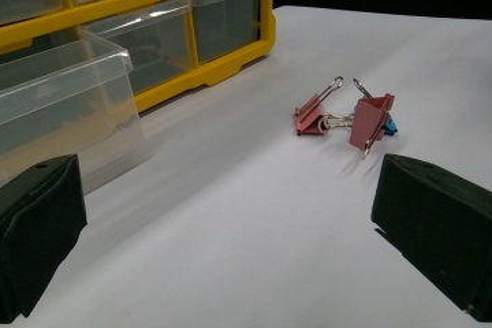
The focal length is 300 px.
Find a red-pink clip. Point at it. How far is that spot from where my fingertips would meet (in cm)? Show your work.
Where the fingertips would meet: at (233, 183), depth ≈ 11.4 cm
Red-pink clip: at (373, 107), depth ≈ 23.3 cm
Forward = object depth - fingertip depth = 23.3 - 11.4 = 11.9 cm
Right of the fingertips ≈ 12.2 cm
Down from the fingertips ≈ -5.2 cm
Distance = √(forward² + right² + down²) = √(11.9² + 12.2² + (-5.2)²) = 17.8 cm
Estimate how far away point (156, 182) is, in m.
0.244
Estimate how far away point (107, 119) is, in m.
0.221
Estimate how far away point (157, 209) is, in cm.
22.0
